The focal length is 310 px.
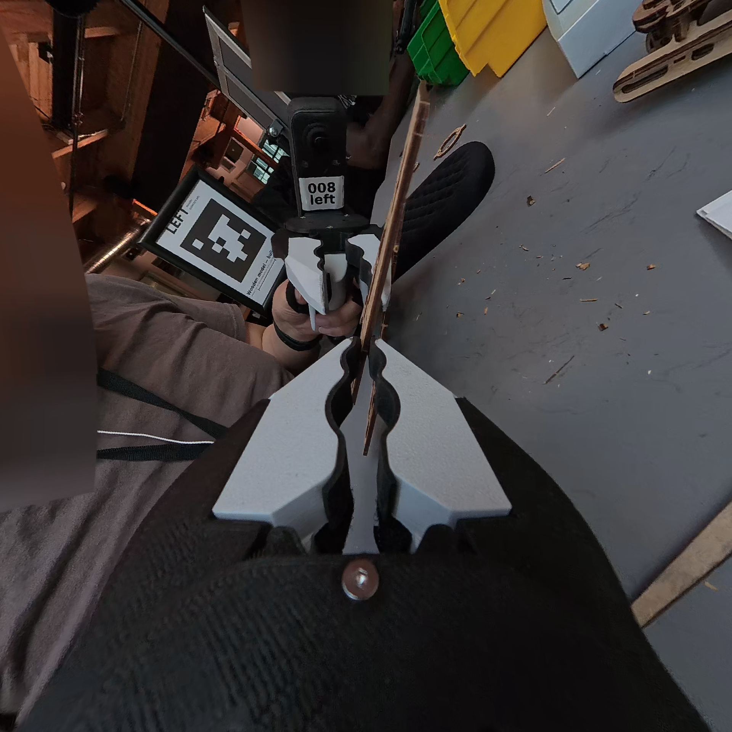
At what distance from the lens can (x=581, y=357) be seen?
0.447 ft

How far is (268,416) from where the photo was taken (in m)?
0.089

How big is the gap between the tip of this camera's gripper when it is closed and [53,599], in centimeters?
25.4

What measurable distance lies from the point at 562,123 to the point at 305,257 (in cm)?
22.2

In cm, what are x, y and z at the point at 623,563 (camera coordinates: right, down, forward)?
(8.0, 6.1, 9.5)

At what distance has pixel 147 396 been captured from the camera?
26.7 centimetres

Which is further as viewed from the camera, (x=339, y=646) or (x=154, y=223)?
(x=154, y=223)

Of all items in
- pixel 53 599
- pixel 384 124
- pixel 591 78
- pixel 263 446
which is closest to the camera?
pixel 263 446

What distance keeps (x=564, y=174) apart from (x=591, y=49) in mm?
117

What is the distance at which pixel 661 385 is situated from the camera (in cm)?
10.9

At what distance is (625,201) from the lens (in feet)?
0.514

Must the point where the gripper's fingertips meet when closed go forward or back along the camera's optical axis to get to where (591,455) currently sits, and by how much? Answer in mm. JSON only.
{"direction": "back", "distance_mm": 37}

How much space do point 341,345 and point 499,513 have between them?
0.081 metres

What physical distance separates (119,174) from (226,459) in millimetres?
7020

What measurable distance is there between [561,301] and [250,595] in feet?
0.580

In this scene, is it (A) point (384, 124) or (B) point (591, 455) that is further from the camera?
(A) point (384, 124)

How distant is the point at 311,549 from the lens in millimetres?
196

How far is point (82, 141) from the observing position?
3.793 metres

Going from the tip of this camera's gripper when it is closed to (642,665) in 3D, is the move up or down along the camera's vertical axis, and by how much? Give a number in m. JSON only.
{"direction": "down", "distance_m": 0.056}

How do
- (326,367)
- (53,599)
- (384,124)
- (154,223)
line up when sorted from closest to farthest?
(326,367), (53,599), (154,223), (384,124)

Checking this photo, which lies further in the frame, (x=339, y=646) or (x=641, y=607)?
(x=641, y=607)

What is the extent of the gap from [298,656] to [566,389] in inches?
5.42

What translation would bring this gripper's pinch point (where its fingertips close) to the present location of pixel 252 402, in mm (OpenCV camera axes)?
(-115, 51, 161)

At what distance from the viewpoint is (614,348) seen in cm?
12.7

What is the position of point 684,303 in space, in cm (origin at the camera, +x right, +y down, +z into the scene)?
(12.0, -2.3, 11.5)

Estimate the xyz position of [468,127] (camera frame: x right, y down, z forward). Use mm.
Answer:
(131, -305, 392)

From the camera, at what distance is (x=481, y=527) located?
0.062 metres
